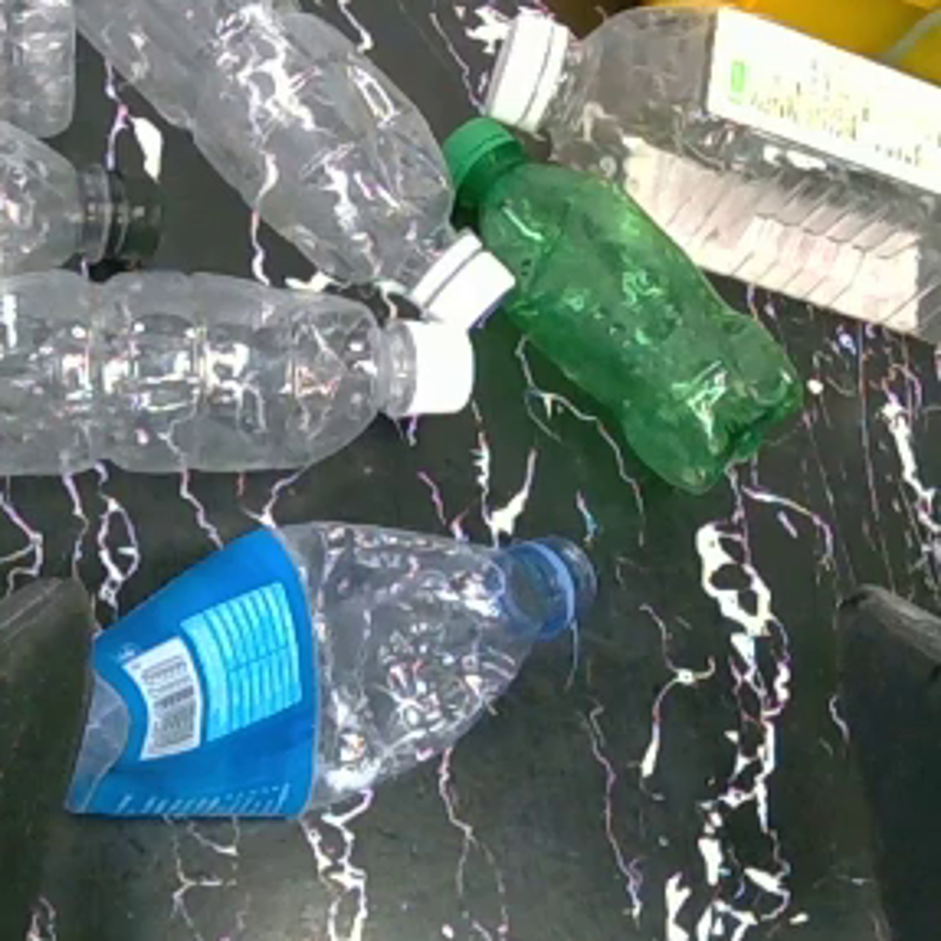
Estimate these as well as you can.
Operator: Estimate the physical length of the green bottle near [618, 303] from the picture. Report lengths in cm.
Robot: 15.9 cm
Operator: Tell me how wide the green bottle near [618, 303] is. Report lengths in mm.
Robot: 58 mm
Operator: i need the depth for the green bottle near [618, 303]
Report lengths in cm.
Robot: 43.6 cm
